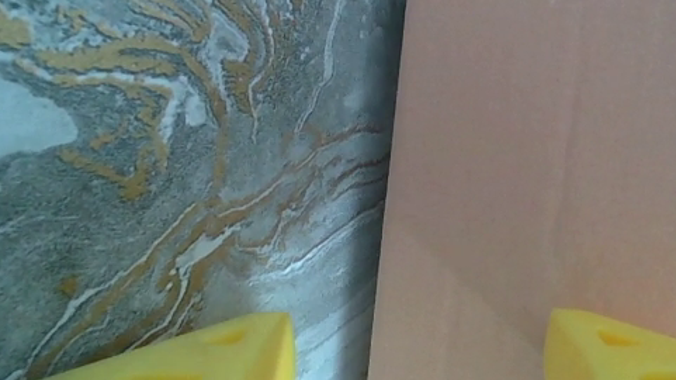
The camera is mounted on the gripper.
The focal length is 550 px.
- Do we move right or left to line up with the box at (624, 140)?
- right
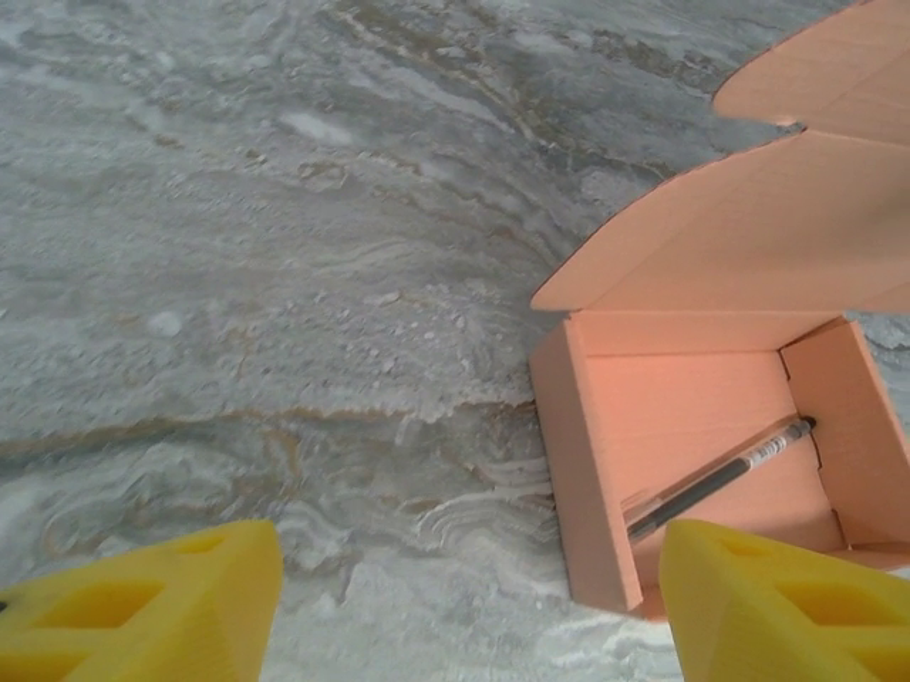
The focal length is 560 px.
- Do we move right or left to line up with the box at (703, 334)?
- right
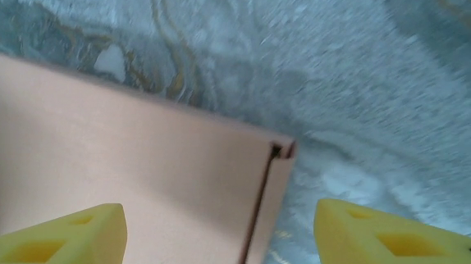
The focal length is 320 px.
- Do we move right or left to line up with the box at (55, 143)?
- left
